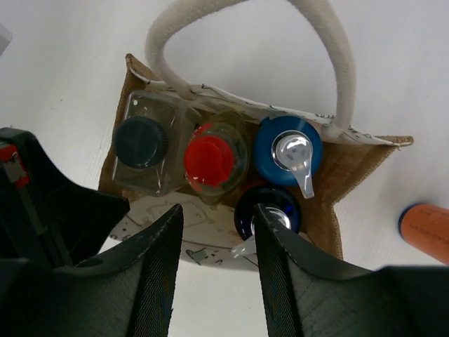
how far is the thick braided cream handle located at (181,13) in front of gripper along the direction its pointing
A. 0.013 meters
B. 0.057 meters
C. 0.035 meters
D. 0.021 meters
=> C
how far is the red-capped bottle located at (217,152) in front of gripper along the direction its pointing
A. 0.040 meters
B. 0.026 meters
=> B
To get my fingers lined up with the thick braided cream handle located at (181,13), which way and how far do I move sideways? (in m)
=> left: 0.013 meters
